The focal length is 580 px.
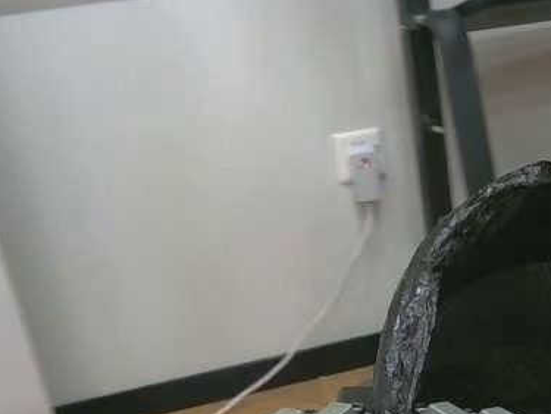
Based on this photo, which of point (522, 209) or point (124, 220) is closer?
point (522, 209)

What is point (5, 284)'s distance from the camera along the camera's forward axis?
0.73 m

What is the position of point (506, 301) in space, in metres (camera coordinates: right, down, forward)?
(0.107, 0.044, 0.255)

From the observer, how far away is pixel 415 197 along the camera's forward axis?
1.03m

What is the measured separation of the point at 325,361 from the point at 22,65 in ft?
2.28

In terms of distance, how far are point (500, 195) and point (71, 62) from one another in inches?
34.06

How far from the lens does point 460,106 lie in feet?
2.42

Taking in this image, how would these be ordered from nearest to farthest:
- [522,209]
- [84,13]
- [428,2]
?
[522,209]
[428,2]
[84,13]

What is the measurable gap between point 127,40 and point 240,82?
7.13 inches

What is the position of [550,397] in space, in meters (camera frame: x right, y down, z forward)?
(0.129, 0.090, 0.252)

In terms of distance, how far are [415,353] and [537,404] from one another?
111 millimetres

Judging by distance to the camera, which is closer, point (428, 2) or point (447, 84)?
point (447, 84)

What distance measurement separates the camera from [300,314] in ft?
3.43

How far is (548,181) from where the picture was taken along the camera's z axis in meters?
0.22

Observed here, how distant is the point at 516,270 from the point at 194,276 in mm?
812

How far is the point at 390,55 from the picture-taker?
99.3cm

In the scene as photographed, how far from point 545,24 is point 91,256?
2.896 ft

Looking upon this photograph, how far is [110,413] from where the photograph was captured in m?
1.03

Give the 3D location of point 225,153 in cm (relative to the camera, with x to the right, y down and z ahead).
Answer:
(-8.0, -8.7, 99.5)

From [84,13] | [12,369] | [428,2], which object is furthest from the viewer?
[84,13]

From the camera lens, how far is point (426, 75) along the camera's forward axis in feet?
2.80

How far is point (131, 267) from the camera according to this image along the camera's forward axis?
1.01 meters

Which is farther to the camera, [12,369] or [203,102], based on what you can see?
[203,102]
